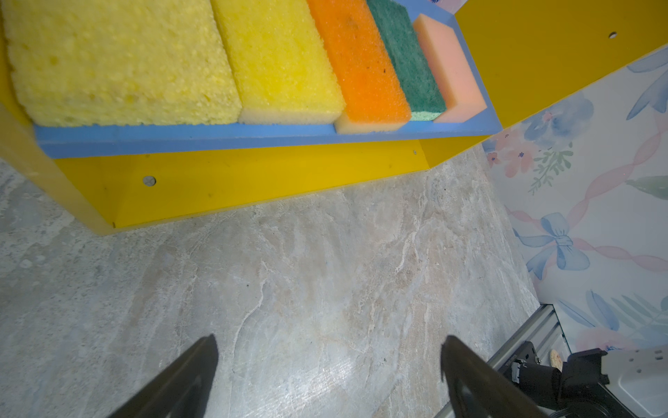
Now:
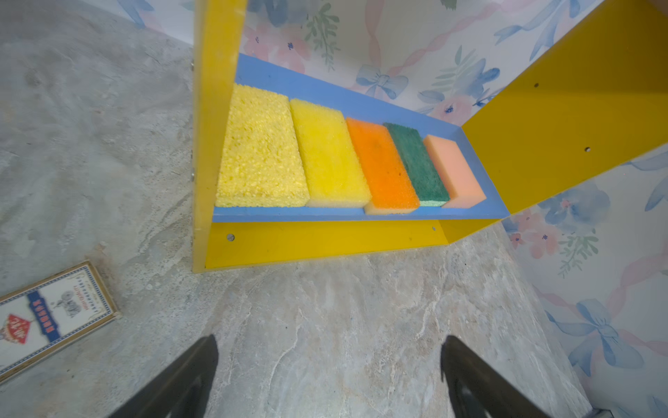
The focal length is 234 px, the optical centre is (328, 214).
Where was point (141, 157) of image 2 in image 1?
out of view
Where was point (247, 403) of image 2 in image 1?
hidden
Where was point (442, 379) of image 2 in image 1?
[420, 307]
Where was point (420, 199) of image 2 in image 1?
[411, 108]
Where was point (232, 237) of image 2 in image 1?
[152, 181]
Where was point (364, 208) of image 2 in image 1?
[335, 124]
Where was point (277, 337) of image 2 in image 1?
[237, 298]
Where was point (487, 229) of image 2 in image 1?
[469, 150]
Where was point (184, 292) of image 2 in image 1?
[91, 263]
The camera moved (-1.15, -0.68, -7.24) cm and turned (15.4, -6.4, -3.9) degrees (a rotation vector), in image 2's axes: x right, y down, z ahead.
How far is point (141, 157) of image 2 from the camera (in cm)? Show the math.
Match in image 1: out of view, so can't triangulate
Depth by eye ≈ 31.2 cm
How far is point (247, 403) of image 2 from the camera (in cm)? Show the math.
Match in image 1: hidden, so can't triangulate
Depth by eye ≈ 25.1 cm
